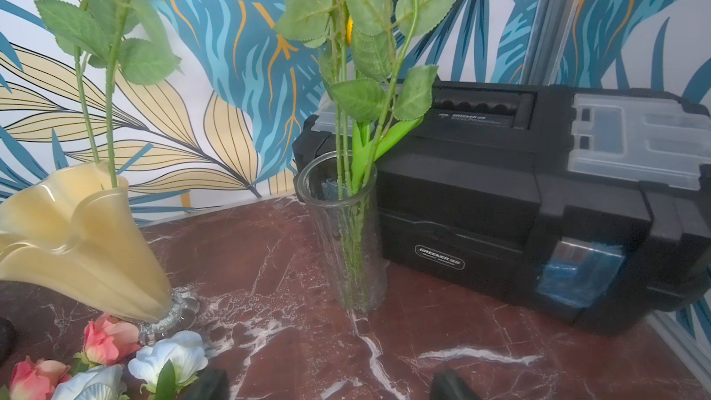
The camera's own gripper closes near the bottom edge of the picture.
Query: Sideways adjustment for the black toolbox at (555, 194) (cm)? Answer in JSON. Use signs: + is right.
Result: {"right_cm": 19.6}
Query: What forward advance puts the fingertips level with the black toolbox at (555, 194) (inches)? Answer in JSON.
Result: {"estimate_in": 6.9}
